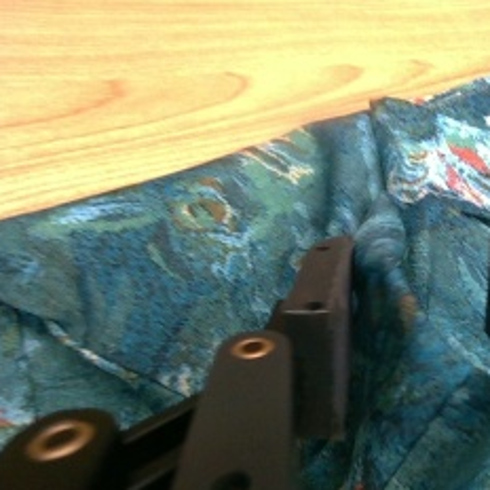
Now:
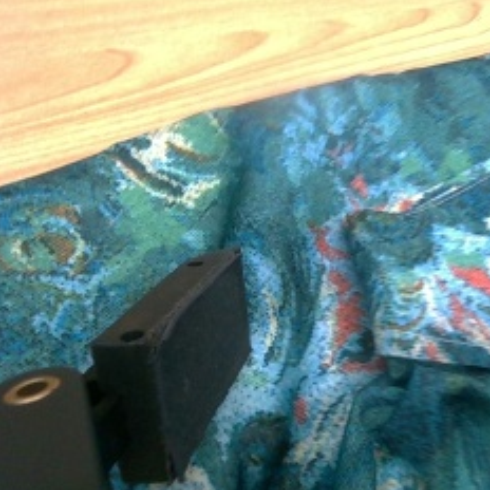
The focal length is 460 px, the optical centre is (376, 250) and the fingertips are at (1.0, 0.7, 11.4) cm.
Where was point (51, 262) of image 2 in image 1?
[211, 222]
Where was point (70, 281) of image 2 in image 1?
[229, 238]
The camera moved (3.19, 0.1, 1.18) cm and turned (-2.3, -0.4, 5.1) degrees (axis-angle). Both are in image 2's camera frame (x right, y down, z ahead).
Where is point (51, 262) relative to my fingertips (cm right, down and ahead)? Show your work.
In image 1: (211, 222)
Lens distortion: small
With the camera's turn undone = (211, 222) rotated by (2.3, 0.4, -5.1) degrees = (212, 218)
Shift in x = 212 − 51 = 161 px
Pixels from centre = 212 − 376 = -164 px
Depth = (focal length × move right − pixels from centre × move ahead) ÷ shift = (460 × 3.19 − (-164) × 1.18) ÷ 161 = (1467.4 − (-193.52)) ÷ 161 = 1660.92 ÷ 161 = 10.3 cm
Right of the camera = (x − centre x) × depth ÷ focal length = (51 − 376) × 10.3 ÷ 460 = -7.3 cm
Down from the camera = (y − centre y) × depth ÷ focal length = (262 − 250) × 10.3 ÷ 460 = 0.3 cm
Offset = (right, down, depth) − fingertips = (-7.3, 0.3, 10.3) − (1.0, 0.7, 11.4) = (-8.3, -0.4, -1.1) cm
Would closing now pinch that exact spot? no
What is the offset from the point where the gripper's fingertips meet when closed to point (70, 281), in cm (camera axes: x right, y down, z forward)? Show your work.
In image 1: (229, 238)
Lens distortion: small
With the camera's turn undone = (229, 238) rotated by (2.3, 0.4, -5.1) degrees = (231, 233)
Shift in x = 231 − 70 = 161 px
Pixels from centre = 231 − 376 = -145 px
Depth = (focal length × move right − pixels from centre × move ahead) ÷ shift = (460 × 3.19 − (-145) × 1.18) ÷ 161 = (1467.4 − (-171.1)) ÷ 161 = 1638.5 ÷ 161 = 10.2 cm
Right of the camera = (x − centre x) × depth ÷ focal length = (70 − 376) × 10.2 ÷ 460 = -6.8 cm
Down from the camera = (y − centre y) × depth ÷ focal length = (281 − 250) × 10.2 ÷ 460 = 0.7 cm
Offset = (right, down, depth) − fingertips = (-6.8, 0.7, 10.2) − (1.0, 0.7, 11.4) = (-7.8, 0.0, -1.2) cm
Would closing now pinch that exact spot? no
